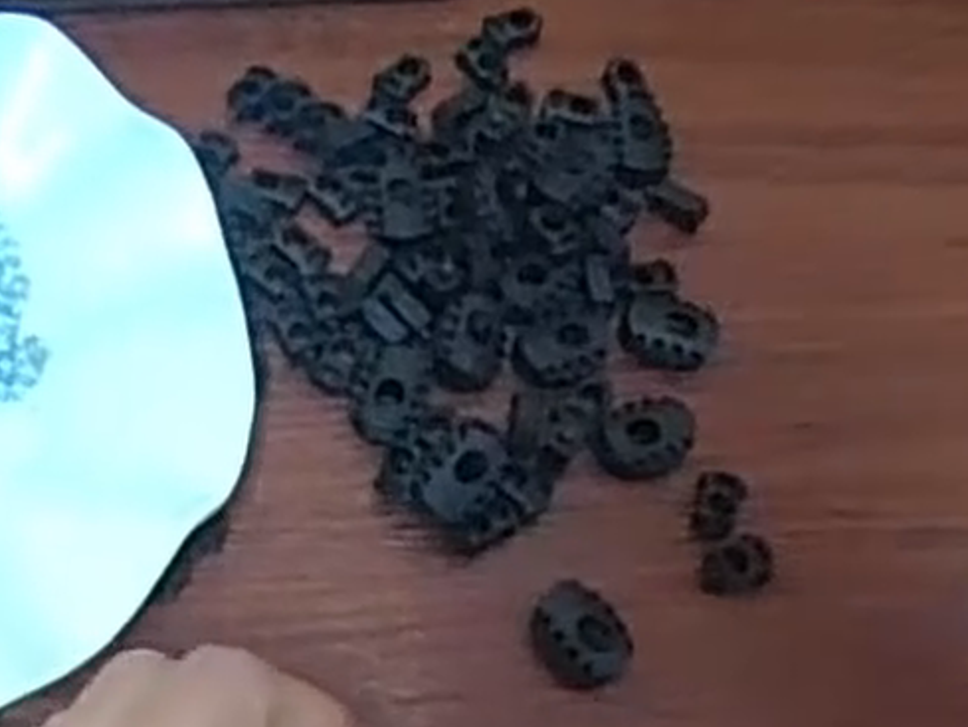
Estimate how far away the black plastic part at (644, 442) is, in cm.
36.4
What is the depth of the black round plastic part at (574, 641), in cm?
34.2
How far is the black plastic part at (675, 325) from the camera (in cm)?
37.9
